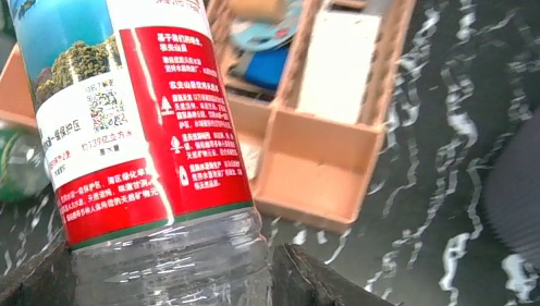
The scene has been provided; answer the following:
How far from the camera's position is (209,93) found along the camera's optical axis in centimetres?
13.8

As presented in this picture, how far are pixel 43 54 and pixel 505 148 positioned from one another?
43.2 cm

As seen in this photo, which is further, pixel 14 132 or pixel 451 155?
pixel 451 155

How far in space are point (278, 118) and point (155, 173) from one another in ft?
0.896

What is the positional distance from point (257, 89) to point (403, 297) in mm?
232

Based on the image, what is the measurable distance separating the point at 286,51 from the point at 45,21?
35.1 centimetres

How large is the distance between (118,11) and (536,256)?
1.286ft

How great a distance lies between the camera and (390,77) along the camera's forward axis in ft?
1.299

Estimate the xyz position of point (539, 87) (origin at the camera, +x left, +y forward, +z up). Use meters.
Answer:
(-0.246, 0.483, 0.059)

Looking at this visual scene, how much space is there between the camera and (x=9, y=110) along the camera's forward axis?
397 millimetres

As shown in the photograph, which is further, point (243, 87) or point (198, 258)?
point (243, 87)

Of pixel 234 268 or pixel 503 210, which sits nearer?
pixel 234 268

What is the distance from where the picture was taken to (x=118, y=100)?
4.82 inches

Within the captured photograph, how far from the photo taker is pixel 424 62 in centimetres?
49.6

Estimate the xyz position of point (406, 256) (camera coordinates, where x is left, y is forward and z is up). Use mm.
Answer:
(-117, 423, -91)

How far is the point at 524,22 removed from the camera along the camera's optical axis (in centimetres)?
51.0

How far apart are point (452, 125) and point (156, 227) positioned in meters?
0.404

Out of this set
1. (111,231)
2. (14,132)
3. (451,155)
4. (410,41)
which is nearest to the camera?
(111,231)

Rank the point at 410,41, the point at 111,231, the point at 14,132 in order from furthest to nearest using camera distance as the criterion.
1. the point at 410,41
2. the point at 14,132
3. the point at 111,231

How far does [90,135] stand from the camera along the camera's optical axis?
4.78 inches

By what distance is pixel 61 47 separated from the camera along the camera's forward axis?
0.124 meters

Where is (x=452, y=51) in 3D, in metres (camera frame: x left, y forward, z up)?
(-0.175, 0.500, 0.097)

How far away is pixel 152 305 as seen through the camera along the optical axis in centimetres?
11.8
